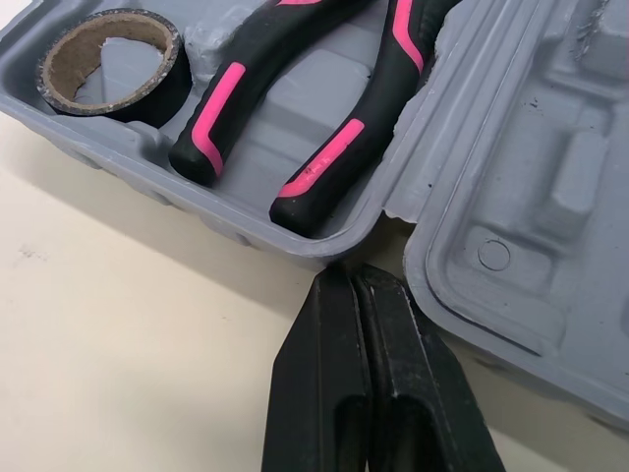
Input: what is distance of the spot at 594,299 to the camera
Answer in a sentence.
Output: The distance from the camera to the spot at 594,299 is 8.1 cm.
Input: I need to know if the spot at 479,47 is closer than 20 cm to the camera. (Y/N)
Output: Y
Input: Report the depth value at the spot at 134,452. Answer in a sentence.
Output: The image puts the spot at 134,452 at a depth of 8.8 cm.
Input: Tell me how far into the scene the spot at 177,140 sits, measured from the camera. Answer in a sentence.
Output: The distance from the camera to the spot at 177,140 comes out to 10.1 cm.
